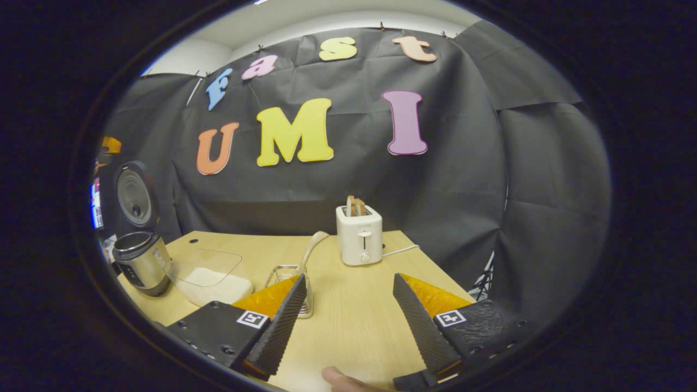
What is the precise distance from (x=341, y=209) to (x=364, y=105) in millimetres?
479

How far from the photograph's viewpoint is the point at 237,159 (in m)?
0.679

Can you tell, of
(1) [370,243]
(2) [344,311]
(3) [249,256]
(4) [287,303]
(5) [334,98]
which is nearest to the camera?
(4) [287,303]

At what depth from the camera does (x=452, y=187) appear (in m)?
0.618

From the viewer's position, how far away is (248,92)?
631 millimetres

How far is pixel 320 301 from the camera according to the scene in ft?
1.060

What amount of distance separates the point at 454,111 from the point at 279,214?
909 millimetres

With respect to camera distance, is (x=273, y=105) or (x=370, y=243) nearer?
(x=370, y=243)

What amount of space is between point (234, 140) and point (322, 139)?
0.465m

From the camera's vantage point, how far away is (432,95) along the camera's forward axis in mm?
537

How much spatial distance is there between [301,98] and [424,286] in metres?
0.833

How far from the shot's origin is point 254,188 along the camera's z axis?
69.2 centimetres

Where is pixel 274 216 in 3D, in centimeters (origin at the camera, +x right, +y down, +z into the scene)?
(-33.2, 7.6, 71.3)

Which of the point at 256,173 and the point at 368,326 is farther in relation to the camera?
the point at 256,173

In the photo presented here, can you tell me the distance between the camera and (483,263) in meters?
0.605

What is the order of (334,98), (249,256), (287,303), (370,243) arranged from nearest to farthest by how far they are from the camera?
1. (287,303)
2. (370,243)
3. (249,256)
4. (334,98)

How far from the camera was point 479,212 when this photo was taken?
1.912ft

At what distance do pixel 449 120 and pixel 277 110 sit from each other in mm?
745

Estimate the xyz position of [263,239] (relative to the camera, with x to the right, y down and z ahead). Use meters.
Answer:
(-0.387, 0.193, 0.697)

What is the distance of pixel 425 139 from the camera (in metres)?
0.588

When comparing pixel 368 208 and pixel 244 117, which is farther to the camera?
pixel 244 117

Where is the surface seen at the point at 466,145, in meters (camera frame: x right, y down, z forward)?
(0.473, -0.259, 0.557)

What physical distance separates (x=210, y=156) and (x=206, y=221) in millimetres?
409
